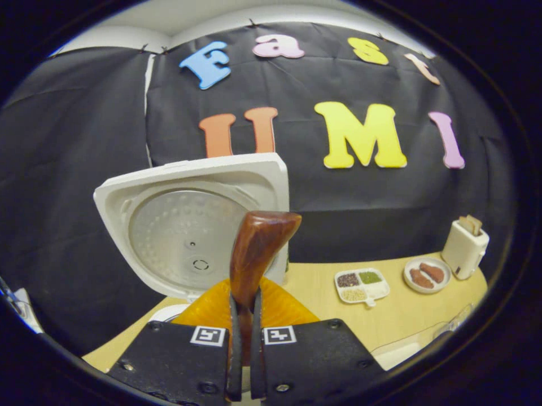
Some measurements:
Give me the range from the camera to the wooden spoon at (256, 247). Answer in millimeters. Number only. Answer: 89
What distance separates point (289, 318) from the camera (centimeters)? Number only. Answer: 8
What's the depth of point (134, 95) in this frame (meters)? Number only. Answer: 0.51
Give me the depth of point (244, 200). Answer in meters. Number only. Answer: 0.17
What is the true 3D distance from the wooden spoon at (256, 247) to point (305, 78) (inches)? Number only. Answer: 30
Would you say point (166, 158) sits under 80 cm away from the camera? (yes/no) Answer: yes
